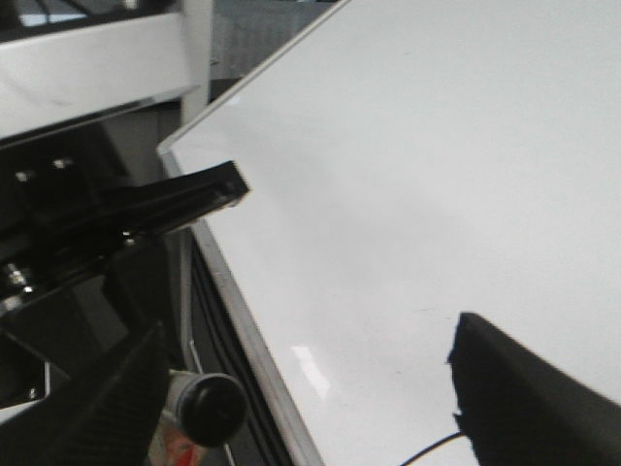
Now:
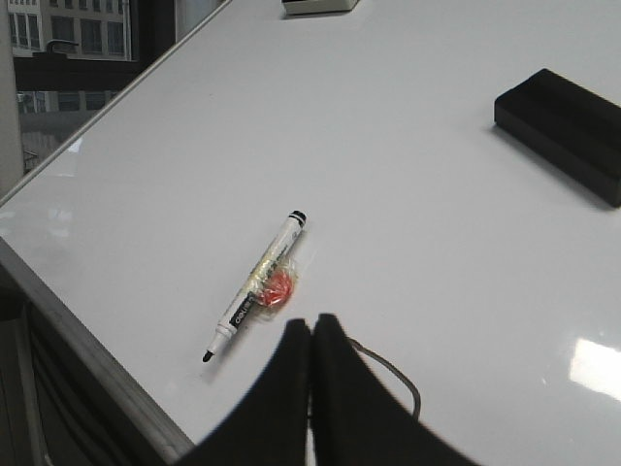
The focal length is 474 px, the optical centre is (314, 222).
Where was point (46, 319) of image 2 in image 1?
[212, 278]
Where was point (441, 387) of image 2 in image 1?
out of view
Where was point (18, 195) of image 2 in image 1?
[199, 127]
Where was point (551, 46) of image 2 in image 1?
out of view
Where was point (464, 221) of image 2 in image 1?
out of view
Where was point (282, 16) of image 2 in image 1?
out of view
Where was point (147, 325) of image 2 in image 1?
[300, 325]
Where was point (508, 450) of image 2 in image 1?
out of view
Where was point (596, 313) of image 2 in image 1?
out of view
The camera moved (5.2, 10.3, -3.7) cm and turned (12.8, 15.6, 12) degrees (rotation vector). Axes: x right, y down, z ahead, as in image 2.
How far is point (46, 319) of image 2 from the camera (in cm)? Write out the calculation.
Match in image 1: (212, 278)
Lens distortion: small
Corrected for the turn = (212, 278) rotated by (-12.8, -15.6, -12) degrees = (83, 441)
Disparity in y = 441 − 319 = 122 px
Pixels from centre = 441 − 222 = 219 px
Depth = (focal length × move down − pixels from centre × move ahead) ÷ disparity = (474 × 10.3 − 219 × (-3.7)) ÷ 122 = (4882.2 − (-810.3)) ÷ 122 = 5692.5 ÷ 122 = 46.7 cm
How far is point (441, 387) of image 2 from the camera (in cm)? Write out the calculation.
Match in image 1: out of view, so can't triangulate
Depth by eye ≈ 29.0 cm
